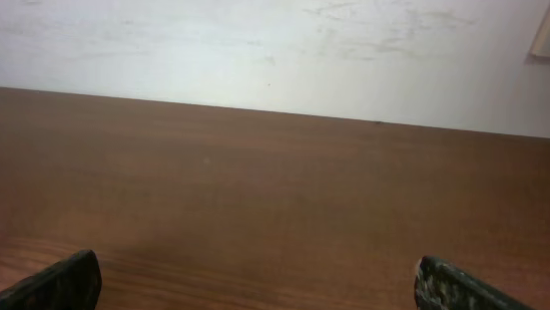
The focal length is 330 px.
Find the distance between the pale wall at (263, 30) and the camera.
Roughly 563 mm
Find the distance between the spot at pixel (528, 54) and the camera.
Roughly 543 mm
Find the distance between the spot at pixel (318, 288) and the camera.
Roughly 295 mm
Find the distance between the spot at pixel (222, 297) and the camera.
Roughly 280 mm
Find the distance between the spot at pixel (59, 187) and the camera.
Roughly 391 mm
Find the distance between the spot at pixel (53, 100) and the camera.
Roughly 618 mm
what is distance between the pale wall at (263, 30) and the spot at pixel (528, 54)
Roughly 437 mm
